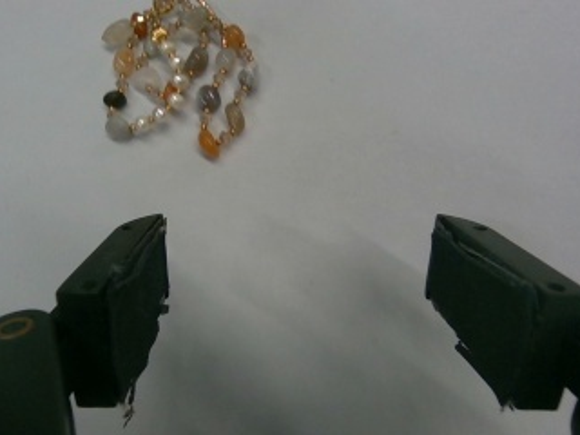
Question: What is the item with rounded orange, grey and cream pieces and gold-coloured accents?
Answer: It is a piece of beaded jewellery.

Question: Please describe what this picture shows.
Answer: A piece of beaded jewellery lies in a loose heap on a plain white surface, with the two dark jaws of a gripper visible in the foreground.

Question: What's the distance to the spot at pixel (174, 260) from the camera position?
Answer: 0.129 m

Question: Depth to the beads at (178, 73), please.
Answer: 0.138 m

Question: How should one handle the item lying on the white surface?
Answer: Gently, without pulling or snagging it.

